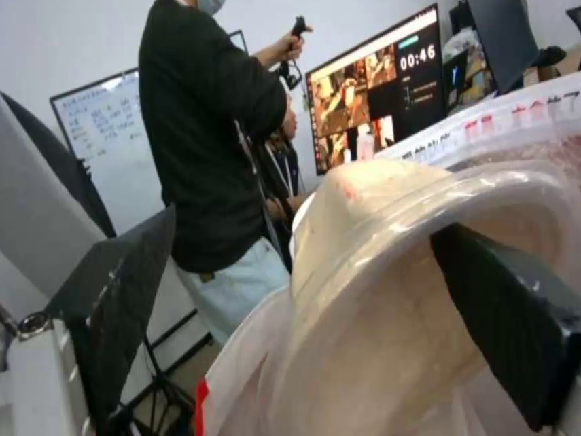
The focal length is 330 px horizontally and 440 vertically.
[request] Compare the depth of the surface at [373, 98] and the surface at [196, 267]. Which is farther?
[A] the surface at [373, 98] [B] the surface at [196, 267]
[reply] A
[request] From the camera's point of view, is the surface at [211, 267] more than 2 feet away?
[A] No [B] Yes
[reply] B
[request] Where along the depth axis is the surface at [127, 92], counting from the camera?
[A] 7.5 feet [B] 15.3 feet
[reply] A
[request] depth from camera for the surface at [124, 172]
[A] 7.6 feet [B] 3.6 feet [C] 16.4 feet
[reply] A
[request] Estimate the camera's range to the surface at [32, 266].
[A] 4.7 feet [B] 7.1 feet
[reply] A
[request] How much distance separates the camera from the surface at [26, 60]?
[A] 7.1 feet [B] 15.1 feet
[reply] A
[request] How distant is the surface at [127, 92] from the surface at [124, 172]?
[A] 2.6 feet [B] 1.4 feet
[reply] B
